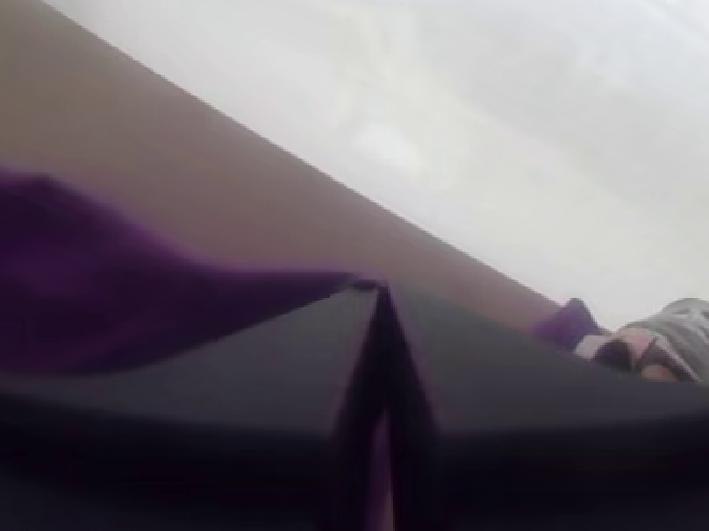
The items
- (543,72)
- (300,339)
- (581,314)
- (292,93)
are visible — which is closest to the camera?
(300,339)

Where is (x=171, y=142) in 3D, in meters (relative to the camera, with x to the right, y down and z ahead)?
(-0.168, -0.107, 0.523)

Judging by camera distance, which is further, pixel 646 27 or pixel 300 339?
pixel 646 27

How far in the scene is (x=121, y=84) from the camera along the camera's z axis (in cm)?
54.0

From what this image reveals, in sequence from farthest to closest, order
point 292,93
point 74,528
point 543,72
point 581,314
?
1. point 292,93
2. point 543,72
3. point 581,314
4. point 74,528

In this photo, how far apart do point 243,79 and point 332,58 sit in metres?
0.156

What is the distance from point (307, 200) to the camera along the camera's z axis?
20.84 inches

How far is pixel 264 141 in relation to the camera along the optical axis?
0.551 m

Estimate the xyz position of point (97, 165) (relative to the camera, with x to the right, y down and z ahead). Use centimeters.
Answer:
(-22.6, -7.9, 49.0)

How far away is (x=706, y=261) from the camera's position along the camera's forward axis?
2.304ft

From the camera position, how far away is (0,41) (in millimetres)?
527

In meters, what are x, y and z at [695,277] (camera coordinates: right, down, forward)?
(0.457, 0.035, 0.726)

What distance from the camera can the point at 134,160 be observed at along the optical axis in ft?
1.653

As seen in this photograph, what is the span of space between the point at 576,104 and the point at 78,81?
0.536 meters

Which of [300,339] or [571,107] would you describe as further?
[571,107]

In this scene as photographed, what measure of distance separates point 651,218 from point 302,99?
486 millimetres

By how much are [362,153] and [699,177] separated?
442mm

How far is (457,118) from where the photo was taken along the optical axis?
0.707 meters

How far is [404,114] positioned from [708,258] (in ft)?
1.466

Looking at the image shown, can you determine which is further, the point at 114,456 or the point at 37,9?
the point at 37,9

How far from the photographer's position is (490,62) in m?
0.640

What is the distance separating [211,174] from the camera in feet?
1.698

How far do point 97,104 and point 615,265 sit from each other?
2.163ft
